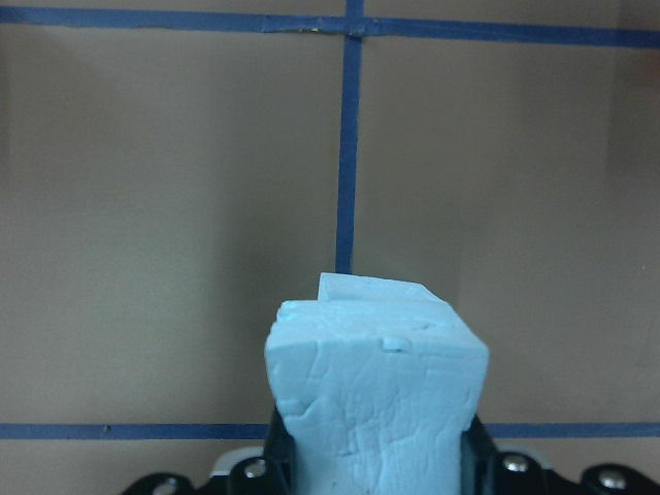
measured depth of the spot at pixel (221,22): 10.3in
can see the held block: 1
